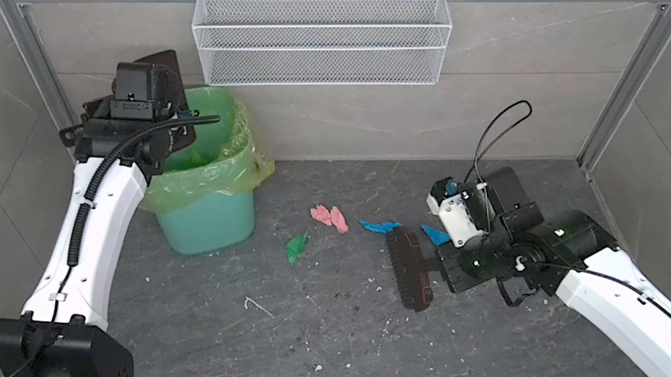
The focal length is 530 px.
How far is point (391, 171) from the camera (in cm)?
122.0
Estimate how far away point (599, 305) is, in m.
0.498
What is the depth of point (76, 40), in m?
1.024
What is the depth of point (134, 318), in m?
0.979
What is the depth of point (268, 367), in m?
0.920
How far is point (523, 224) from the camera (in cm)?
58.8
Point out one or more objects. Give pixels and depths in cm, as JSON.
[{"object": "white wire mesh basket", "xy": [238, 45], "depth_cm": 95.5}]
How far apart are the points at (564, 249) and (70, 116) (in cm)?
102.6
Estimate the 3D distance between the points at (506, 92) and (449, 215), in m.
0.525
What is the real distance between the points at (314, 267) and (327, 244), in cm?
6.4
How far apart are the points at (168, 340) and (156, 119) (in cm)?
47.8
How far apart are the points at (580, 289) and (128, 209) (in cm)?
46.1
